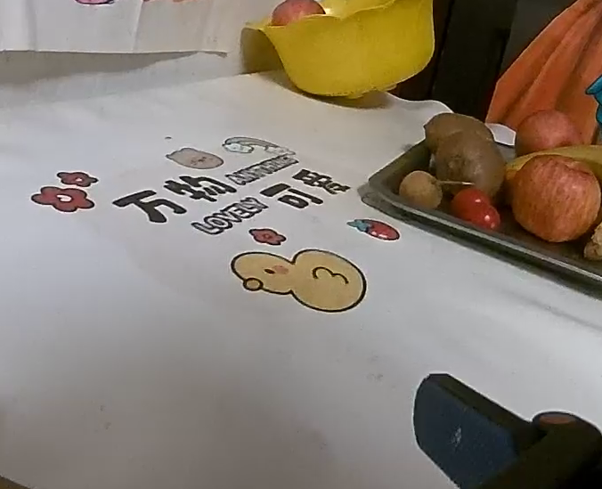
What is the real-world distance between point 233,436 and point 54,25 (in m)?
0.352

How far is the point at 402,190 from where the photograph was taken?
432mm

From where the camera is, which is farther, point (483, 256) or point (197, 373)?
point (483, 256)

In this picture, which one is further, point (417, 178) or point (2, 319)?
point (417, 178)

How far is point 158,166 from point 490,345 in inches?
8.74

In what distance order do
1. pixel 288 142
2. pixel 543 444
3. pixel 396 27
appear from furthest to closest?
pixel 396 27 → pixel 288 142 → pixel 543 444

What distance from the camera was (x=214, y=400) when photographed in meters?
0.213

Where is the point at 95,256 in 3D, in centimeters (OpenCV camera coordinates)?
(-8.8, 0.5, 27.5)

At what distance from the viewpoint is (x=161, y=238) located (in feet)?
1.015

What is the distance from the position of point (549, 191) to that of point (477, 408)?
1.139 feet

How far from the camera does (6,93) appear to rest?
0.420 meters

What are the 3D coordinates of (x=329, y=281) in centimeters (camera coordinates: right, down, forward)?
(1.3, 1.8, 31.3)

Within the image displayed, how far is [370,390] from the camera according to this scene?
241 mm

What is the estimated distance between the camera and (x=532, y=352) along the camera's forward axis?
0.299m

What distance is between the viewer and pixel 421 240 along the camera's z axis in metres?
0.396

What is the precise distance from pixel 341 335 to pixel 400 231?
14.2 centimetres

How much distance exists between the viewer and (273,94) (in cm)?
66.5
